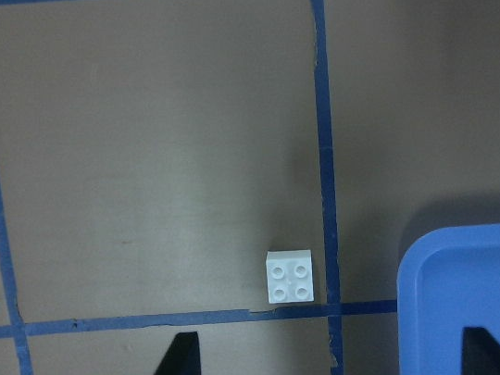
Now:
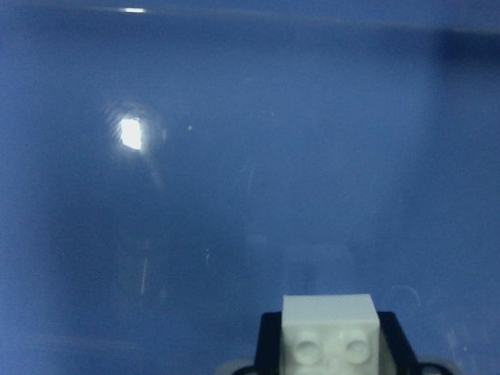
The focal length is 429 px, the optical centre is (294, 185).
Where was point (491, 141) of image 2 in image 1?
out of view
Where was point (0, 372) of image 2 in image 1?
out of view
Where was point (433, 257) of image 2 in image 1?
out of view
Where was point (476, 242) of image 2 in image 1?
out of view
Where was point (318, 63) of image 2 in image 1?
out of view
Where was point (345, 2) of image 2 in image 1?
out of view
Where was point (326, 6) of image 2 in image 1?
out of view
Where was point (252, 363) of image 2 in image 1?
on the gripper
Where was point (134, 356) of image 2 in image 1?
out of view
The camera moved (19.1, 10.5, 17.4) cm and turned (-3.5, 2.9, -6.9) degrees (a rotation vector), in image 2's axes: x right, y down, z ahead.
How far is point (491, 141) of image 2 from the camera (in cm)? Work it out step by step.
Same point in image 1: out of view, so can't triangulate
Depth by eye ~ 16.6 cm
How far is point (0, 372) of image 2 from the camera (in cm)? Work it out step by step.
Same point in image 1: out of view, so can't triangulate
Depth by eye ~ 18.0 cm
